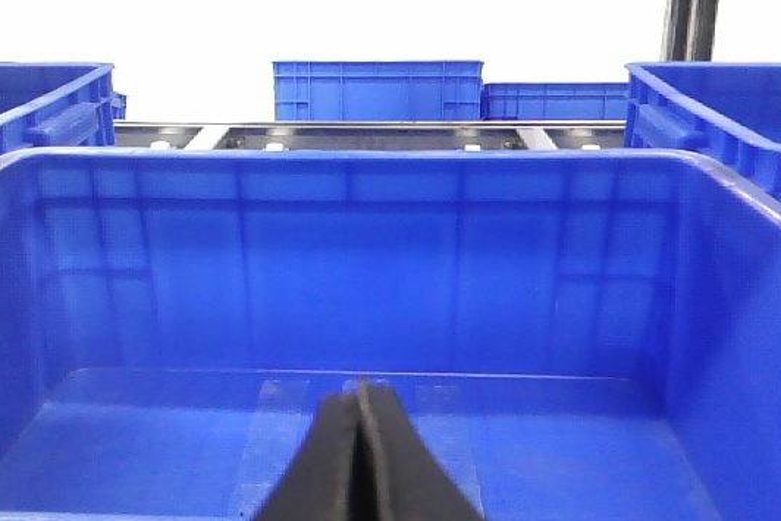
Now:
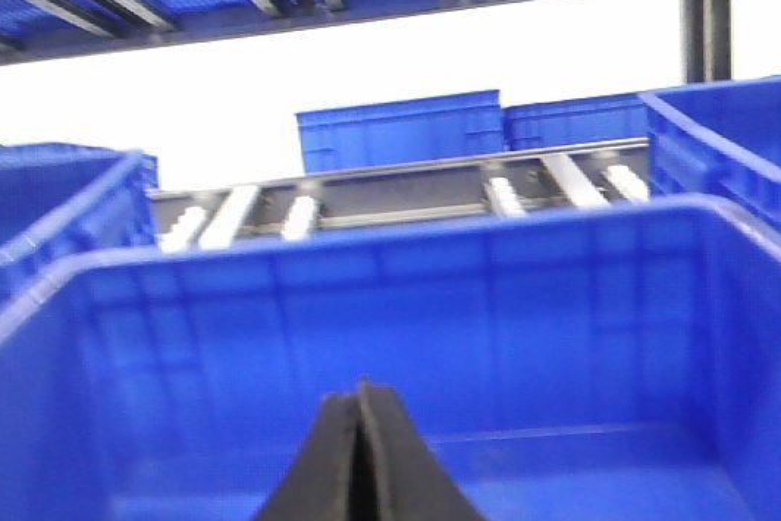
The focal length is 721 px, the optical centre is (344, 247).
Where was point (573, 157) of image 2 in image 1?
[548, 132]
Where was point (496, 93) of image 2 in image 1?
[480, 65]
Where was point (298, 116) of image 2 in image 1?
[276, 65]
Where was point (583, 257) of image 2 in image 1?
[555, 199]
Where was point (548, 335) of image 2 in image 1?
[510, 277]
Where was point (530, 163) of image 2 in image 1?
[506, 134]
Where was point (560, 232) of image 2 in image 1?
[537, 172]
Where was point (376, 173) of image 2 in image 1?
[350, 127]
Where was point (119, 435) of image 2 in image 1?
[57, 339]
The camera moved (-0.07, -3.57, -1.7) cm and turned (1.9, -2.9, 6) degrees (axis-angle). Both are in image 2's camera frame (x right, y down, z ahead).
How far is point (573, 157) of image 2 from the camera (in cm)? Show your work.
Match in image 1: (548, 132)
Lens distortion: small
With the camera's turn undone = (548, 132) rotated by (-1.9, 2.9, -6) degrees = (575, 132)
Parallax in y = 132 − 157 = -25 px
Pixels from centre = 132 − 247 = -115 px
Depth = (focal length × move down − pixels from centre × move ahead) ÷ parallax = (721 × (-3.57) − (-115) × (-1.7)) ÷ (-25) = (-2573.97 − 195.5) ÷ (-25) = -2769.47 ÷ (-25) = 110.8 cm
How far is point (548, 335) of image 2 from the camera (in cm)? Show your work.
Match in image 1: (510, 277)
Lens distortion: small
With the camera's turn undone = (510, 277) rotated by (-1.9, 2.9, -6) degrees = (553, 282)
Parallax in y = 282 − 335 = -53 px
Pixels from centre = 282 − 247 = 35 px
Depth = (focal length × move down − pixels from centre × move ahead) ÷ parallax = (721 × (-3.57) − 35 × (-1.7)) ÷ (-53) = (-2573.97 − (-59.5)) ÷ (-53) = -2514.47 ÷ (-53) = 47.4 cm
